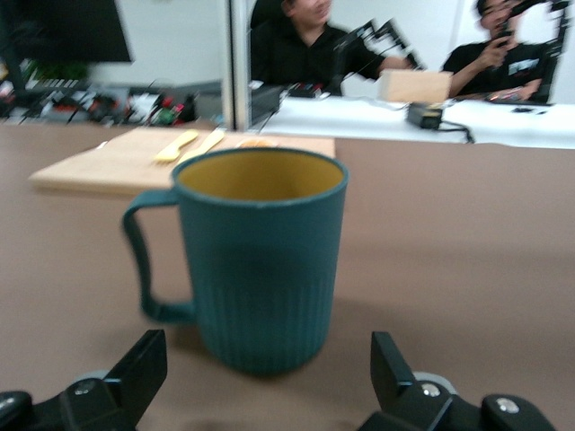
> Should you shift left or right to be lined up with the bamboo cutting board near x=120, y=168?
Left
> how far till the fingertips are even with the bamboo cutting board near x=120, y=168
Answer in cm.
About 24.8 cm
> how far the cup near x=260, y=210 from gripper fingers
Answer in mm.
About 73 mm
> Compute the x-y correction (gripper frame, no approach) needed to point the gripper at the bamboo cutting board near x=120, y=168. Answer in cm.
Left 18.7 cm and up 10.0 cm
